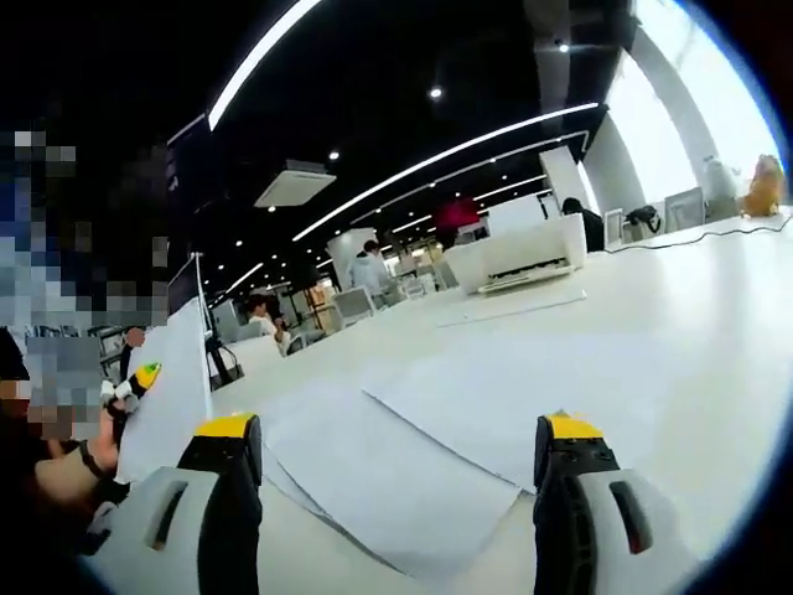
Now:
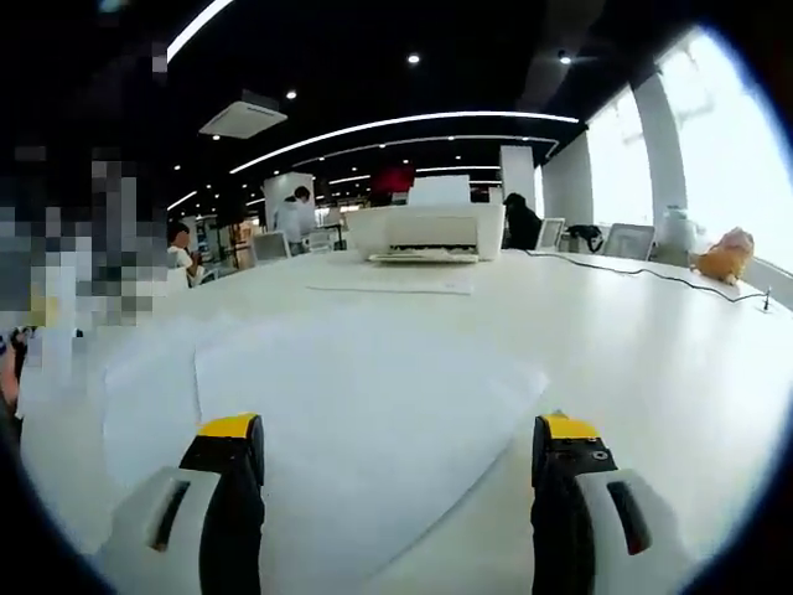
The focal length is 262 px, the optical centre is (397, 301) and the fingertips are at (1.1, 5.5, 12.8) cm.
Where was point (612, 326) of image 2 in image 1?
[695, 298]
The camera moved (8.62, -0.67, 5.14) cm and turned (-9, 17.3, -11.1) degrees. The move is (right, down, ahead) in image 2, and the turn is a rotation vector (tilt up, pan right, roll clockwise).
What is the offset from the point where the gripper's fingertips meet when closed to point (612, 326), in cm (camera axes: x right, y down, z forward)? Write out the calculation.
Same point in image 1: (695, 298)
Lens distortion: too large to triangulate
Estimated depth ≈ 21.8 cm
Right of the camera ≈ 24.1 cm
Down from the camera ≈ 2.9 cm
From the fingertips = (right, down, depth) − fingertips = (24.1, 2.9, 21.8) − (1.1, 5.5, 12.8) = (23.0, -2.6, 9.0) cm
Between the fingers? no
